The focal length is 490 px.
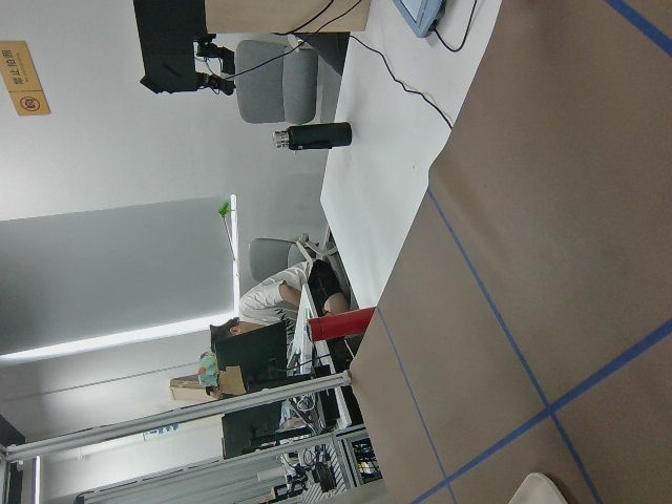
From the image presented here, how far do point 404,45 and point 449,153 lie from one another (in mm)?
424

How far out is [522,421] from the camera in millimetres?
680

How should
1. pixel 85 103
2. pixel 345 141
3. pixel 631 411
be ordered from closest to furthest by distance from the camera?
pixel 631 411 → pixel 345 141 → pixel 85 103

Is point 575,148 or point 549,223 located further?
point 549,223

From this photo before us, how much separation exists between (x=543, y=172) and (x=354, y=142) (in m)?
0.893

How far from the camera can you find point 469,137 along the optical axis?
69.8cm

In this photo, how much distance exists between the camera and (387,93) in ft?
3.829

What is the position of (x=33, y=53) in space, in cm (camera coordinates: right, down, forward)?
(-142.9, -92.8, 226.9)

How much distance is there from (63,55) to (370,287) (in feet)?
6.411

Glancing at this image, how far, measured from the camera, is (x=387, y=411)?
1.190 m

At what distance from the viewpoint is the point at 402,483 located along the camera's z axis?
45.75 inches

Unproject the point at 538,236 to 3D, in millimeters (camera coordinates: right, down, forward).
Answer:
(246, -17, 594)

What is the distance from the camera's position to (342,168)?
5.068ft

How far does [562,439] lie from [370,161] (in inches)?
34.79

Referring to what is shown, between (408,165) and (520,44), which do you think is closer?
(520,44)

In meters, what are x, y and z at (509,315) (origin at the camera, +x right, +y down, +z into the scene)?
(0.239, 0.090, 0.672)

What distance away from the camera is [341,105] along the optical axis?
1472 millimetres

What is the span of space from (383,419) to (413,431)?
0.177 m

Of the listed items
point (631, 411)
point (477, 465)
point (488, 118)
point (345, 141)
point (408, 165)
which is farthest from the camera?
point (345, 141)

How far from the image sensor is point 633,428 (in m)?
0.500

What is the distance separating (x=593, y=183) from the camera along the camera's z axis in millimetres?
504

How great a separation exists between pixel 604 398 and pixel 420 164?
2.125ft

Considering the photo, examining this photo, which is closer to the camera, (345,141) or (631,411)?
(631,411)
